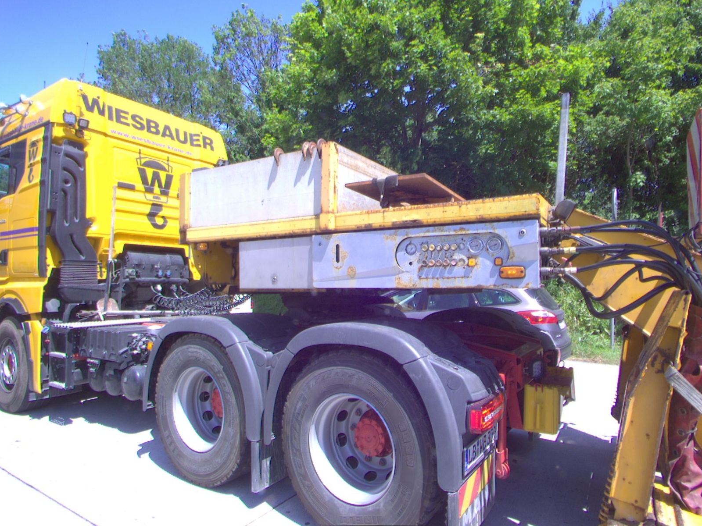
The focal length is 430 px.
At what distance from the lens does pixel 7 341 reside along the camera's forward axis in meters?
5.13

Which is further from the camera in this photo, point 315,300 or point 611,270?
point 315,300

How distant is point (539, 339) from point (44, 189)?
16.7ft

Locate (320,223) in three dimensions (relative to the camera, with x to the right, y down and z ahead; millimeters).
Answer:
(-177, -222, 2548)

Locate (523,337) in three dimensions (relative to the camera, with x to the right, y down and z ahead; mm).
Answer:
(1453, 605, 3551)

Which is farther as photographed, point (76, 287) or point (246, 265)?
point (76, 287)

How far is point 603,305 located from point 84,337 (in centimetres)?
465

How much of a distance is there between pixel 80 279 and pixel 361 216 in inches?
159

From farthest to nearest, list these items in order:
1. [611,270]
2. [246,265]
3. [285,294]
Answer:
[246,265] > [285,294] > [611,270]

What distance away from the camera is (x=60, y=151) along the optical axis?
4773mm

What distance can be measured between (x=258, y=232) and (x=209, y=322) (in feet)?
6.04

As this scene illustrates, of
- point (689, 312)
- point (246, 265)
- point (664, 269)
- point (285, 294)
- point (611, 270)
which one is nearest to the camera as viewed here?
point (689, 312)

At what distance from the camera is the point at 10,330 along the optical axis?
4.91 metres

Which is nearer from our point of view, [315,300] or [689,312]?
[689,312]

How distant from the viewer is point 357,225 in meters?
2.33

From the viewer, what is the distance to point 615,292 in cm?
215

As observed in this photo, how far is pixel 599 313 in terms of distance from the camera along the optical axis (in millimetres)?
1913

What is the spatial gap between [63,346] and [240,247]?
2.85m

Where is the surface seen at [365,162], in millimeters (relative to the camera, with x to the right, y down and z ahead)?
(92, -592, 2661)

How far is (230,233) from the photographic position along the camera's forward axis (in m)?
2.85

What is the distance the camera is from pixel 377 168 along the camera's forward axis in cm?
273

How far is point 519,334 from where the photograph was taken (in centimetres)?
358

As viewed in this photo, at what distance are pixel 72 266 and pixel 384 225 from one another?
4041mm
